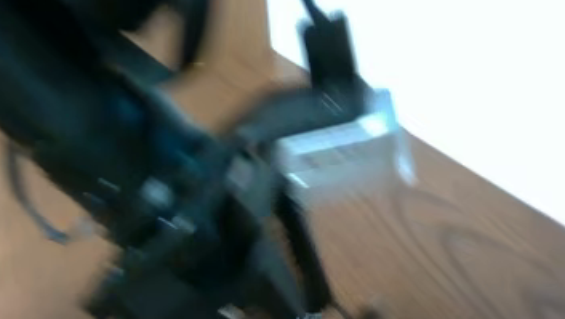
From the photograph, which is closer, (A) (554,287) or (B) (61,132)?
(B) (61,132)

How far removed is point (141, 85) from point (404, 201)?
43.0cm

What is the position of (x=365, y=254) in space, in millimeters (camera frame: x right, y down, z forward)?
(82, 93, 509)

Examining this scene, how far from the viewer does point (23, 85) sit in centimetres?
17.3

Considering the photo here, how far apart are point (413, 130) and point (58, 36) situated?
581mm

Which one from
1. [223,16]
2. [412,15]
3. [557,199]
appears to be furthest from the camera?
[223,16]

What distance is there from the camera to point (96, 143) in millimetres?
182

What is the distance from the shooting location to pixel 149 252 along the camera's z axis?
18.3 centimetres

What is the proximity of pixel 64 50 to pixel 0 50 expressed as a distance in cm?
2.1

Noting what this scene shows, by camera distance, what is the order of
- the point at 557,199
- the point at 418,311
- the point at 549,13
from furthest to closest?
the point at 557,199, the point at 549,13, the point at 418,311

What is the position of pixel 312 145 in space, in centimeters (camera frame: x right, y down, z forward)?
(1.0, -0.5, 17.9)

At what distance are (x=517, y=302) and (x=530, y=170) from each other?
0.521ft

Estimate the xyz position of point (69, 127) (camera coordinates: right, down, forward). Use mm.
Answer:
(-74, -11, 179)

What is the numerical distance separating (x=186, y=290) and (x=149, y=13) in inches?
3.76

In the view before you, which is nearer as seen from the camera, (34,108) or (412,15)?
(34,108)

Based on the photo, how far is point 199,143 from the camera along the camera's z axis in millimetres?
207

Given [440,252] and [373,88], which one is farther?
[440,252]

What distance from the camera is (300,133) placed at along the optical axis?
17.8 cm

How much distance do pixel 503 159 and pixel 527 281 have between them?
156mm

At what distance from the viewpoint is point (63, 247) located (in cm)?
55.4

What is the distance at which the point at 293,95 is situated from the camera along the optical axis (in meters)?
0.19

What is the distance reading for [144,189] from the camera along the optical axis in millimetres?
188

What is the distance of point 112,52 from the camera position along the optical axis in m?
0.19
